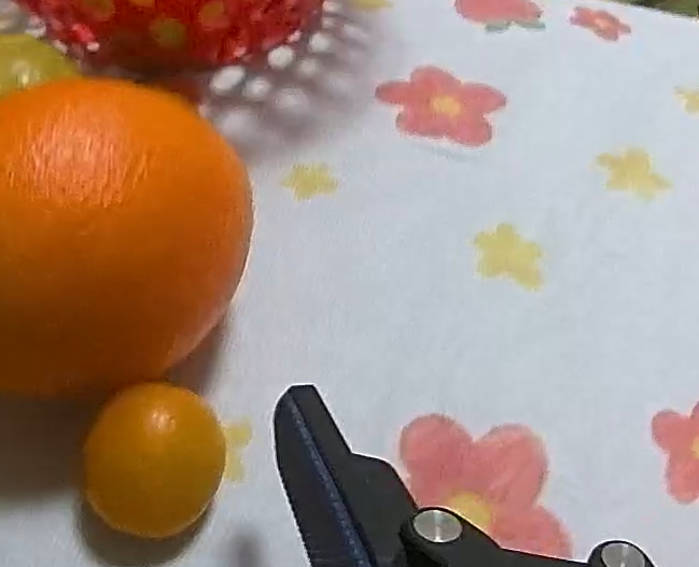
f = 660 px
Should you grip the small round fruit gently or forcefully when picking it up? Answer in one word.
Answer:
Gently
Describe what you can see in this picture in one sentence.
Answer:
A large orange and a smaller round orange fruit sit on a white cloth printed with pink and yellow flowers, with part of a red patterned object behind them and a black gripper finger at the bottom.
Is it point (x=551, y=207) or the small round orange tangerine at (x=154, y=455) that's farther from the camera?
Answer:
point (x=551, y=207)
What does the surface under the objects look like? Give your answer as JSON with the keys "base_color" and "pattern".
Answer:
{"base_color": "white", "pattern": "flowers"}
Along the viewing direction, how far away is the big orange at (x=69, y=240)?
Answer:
approximately 11.8 centimeters
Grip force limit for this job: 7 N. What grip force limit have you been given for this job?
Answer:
The grip force limit is 7 N.
